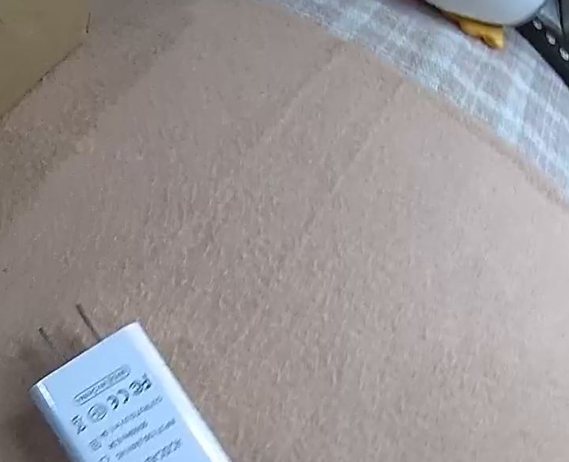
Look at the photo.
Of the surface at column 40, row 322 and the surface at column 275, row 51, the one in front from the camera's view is the surface at column 40, row 322.
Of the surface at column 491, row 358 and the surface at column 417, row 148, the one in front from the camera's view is the surface at column 491, row 358.
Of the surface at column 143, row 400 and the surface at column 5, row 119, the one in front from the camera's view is the surface at column 143, row 400.
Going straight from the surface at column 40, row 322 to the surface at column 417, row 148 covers 16.7 cm.
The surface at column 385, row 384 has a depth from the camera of 15.5 cm.
